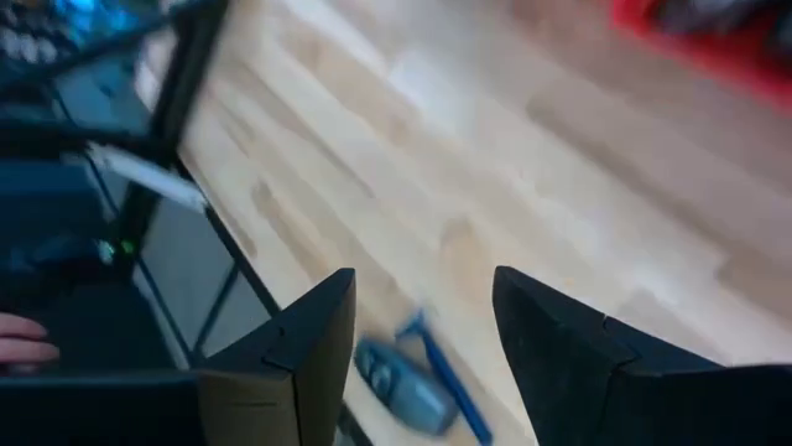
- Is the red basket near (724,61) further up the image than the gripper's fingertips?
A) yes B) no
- A
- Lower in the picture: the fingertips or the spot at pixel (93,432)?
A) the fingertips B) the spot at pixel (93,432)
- B
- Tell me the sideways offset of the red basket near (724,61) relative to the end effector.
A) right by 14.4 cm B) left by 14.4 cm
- A
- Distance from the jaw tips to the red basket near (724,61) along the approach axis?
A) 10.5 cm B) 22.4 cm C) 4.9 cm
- A
